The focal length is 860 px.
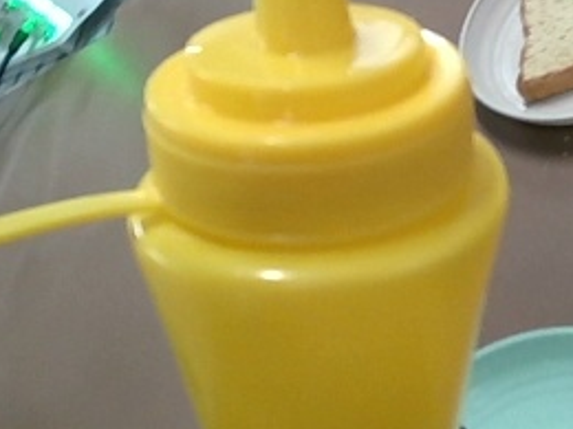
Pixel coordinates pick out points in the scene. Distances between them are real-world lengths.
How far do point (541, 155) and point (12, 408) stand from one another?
445 millimetres

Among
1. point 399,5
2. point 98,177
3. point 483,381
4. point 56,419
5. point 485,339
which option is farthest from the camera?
point 98,177

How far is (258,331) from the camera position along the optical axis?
0.090m

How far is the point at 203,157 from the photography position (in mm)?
85

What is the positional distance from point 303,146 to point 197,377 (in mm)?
31

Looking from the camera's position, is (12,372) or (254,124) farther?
(12,372)

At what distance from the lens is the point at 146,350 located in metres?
0.637

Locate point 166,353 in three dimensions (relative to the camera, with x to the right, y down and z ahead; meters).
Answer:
(-0.081, 0.096, 0.622)

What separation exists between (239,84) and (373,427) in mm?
42

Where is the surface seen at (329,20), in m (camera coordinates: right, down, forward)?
(0.005, -0.020, 0.089)

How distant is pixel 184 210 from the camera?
8.9cm

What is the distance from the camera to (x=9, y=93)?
1102 millimetres

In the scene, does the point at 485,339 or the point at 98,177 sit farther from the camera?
the point at 98,177

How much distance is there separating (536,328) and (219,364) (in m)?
0.375

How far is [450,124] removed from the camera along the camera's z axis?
0.292 feet

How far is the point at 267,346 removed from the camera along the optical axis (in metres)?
0.091

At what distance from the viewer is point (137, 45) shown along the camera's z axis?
96.6 centimetres

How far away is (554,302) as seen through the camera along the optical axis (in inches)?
17.43

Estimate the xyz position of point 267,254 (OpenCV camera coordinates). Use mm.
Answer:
(-2, 4, 88)

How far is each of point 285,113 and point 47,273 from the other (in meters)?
0.730

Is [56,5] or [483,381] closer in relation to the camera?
[483,381]

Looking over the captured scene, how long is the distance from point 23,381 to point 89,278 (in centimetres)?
9.3

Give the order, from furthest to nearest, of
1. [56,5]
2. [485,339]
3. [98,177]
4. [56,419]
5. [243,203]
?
[56,5]
[98,177]
[56,419]
[485,339]
[243,203]
